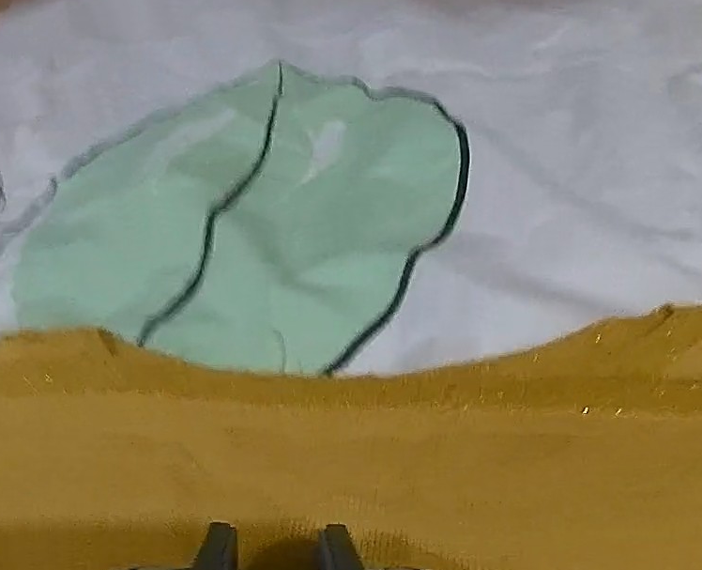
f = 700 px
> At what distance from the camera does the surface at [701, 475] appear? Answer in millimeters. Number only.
167
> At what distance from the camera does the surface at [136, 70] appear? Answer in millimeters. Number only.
487
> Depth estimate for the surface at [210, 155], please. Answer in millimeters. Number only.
353
